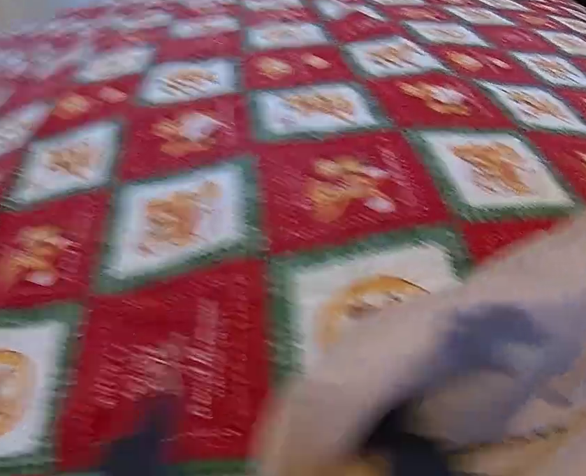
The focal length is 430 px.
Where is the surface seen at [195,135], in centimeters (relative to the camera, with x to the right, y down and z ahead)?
(-6.5, -7.1, 28.3)

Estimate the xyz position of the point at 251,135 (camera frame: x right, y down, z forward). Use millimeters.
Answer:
(-27, -67, 275)

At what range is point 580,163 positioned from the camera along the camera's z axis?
9.48 inches

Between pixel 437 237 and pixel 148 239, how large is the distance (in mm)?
144

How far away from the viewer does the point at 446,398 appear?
95 millimetres

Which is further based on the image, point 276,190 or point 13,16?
point 13,16

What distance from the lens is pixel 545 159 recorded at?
0.242 metres

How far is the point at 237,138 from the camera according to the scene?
27.4cm

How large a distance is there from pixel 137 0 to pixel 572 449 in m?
0.858

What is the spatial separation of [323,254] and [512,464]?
0.122 meters

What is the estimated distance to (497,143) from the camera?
0.254 metres

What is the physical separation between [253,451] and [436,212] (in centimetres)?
14.3

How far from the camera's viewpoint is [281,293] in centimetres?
18.4

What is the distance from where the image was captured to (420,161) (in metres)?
0.242

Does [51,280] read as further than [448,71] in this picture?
No

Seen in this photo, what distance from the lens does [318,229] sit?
0.683 feet

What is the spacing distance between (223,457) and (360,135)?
0.202 m

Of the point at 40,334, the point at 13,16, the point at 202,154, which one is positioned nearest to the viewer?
the point at 40,334

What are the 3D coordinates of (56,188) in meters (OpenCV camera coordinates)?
(-0.157, -0.037, 0.258)

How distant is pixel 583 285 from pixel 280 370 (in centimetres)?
11.2

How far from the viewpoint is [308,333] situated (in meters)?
0.169

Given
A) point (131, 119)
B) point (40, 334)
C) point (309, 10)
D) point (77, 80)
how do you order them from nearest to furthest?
point (40, 334) < point (131, 119) < point (77, 80) < point (309, 10)

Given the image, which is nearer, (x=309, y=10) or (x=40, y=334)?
(x=40, y=334)
